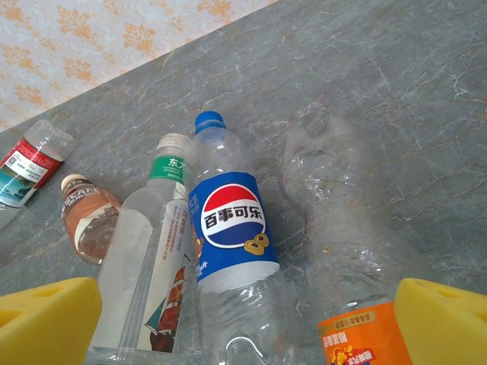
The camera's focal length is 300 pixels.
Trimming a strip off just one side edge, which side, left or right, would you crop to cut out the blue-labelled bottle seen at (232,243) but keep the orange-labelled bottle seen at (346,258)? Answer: left
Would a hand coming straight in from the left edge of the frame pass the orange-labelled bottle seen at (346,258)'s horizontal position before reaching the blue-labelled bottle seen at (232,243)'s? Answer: no
